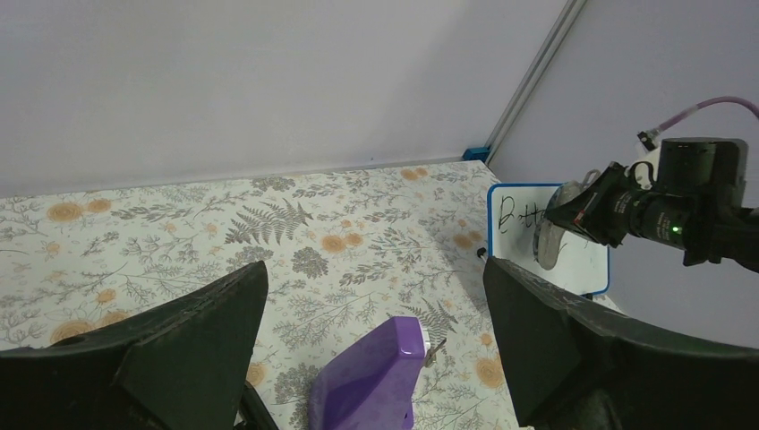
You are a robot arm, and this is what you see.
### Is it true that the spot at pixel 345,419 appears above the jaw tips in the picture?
no

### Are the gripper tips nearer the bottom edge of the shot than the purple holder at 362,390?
no

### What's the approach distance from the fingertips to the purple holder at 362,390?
1.1 in

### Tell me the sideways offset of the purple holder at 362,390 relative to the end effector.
0.6 in to the left

